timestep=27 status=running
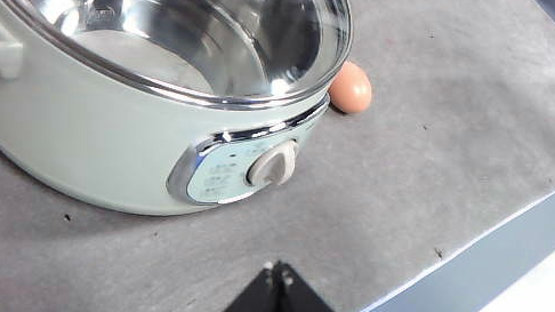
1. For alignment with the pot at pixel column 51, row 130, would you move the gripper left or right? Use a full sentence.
With the gripper as reference, the pot at pixel column 51, row 130 sits to the left.
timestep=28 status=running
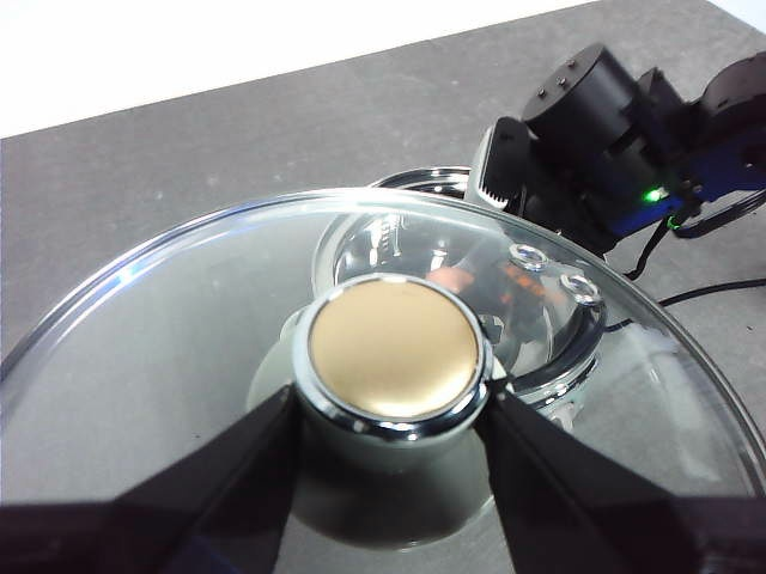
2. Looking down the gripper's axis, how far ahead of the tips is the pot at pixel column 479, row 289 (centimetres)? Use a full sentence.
The forward distance from the fingertips along the gripper's pointing direction to the pot at pixel column 479, row 289 is 8.7 cm.
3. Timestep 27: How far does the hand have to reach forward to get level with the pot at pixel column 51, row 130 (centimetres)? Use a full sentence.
The along-axis distance from the fingertips to the pot at pixel column 51, row 130 works out to 16.5 cm.
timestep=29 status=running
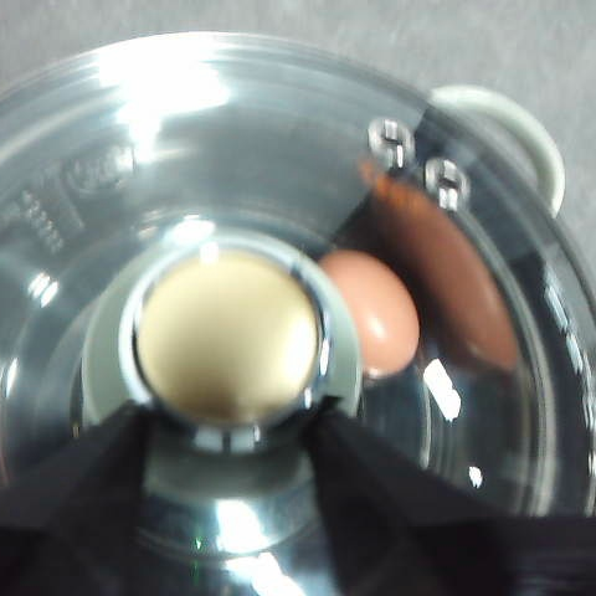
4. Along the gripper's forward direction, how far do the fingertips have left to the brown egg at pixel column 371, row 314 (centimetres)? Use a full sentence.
Projected onto the approach axis, the distance from the fingertips to the brown egg at pixel column 371, row 314 comes to 9.2 cm.
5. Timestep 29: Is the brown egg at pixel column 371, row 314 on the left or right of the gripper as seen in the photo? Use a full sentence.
Aligning the TCP with the brown egg at pixel column 371, row 314 requires a shift to the right.
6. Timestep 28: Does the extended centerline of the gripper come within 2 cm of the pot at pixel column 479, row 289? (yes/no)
no
